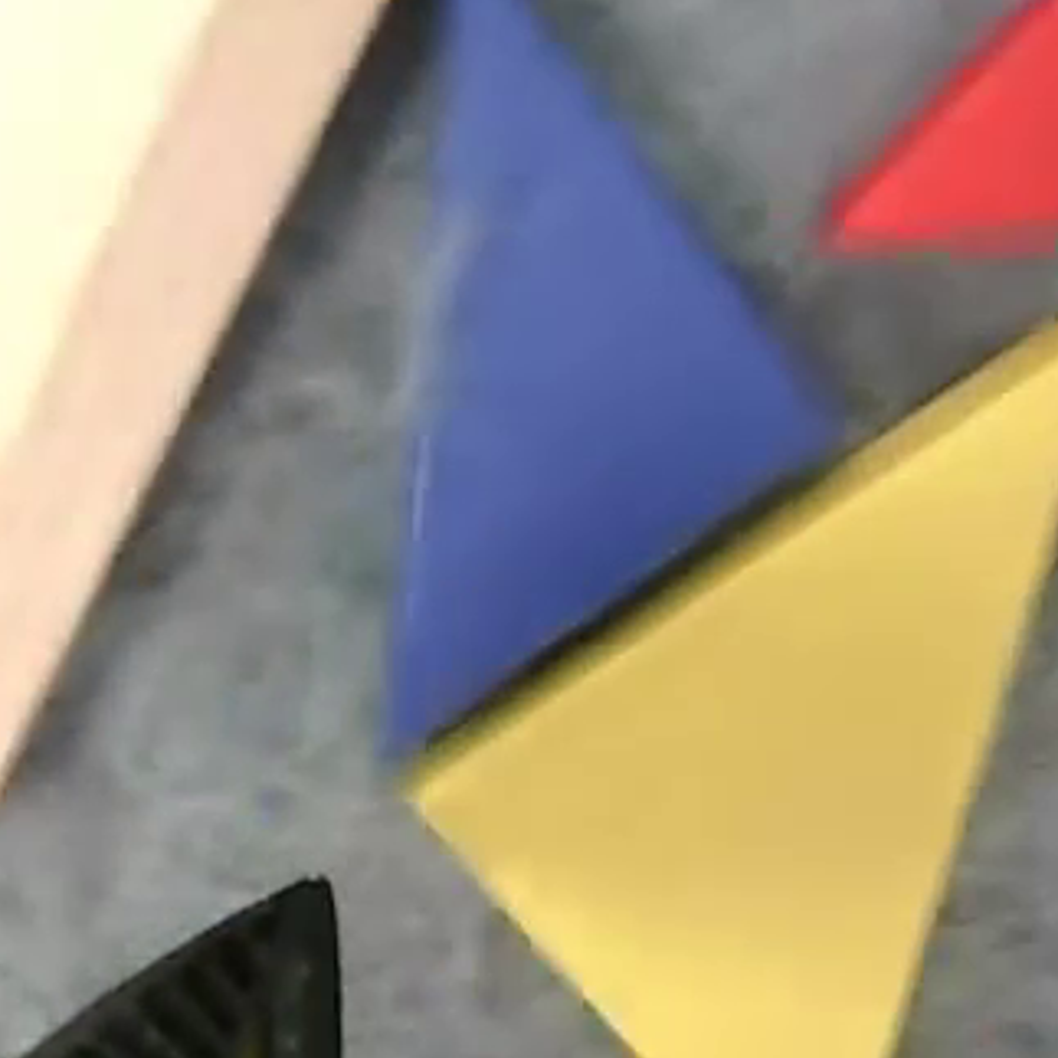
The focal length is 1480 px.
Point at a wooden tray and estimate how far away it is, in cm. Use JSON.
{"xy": [83, 434], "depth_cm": 12.0}
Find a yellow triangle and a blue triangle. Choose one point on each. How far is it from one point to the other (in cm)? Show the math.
Yellow triangle: at (791, 800), depth: about 13.0 cm
Blue triangle: at (571, 371), depth: about 11.9 cm
Gap in the image plane: about 4.1 cm
Depth gap = 13.0 - 11.9 = 1.1 cm
Straight-line distance = sqrt(gap in the image plane^2 + depth gap^2) = sqrt(4.1^2 + 1.1^2) = 4.2 cm
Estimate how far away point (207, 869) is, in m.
0.147
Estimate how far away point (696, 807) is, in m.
0.131
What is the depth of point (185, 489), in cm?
13.0
